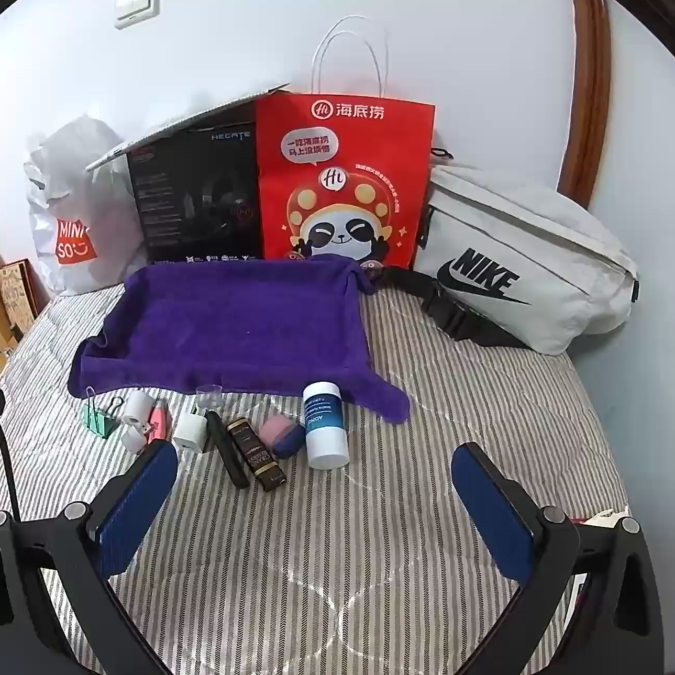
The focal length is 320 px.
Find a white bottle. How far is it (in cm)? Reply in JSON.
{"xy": [327, 446], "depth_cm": 25.8}
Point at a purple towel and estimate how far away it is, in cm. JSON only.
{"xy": [240, 326], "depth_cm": 40.1}
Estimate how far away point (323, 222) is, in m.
0.427
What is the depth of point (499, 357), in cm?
37.3
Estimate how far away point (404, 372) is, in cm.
35.7
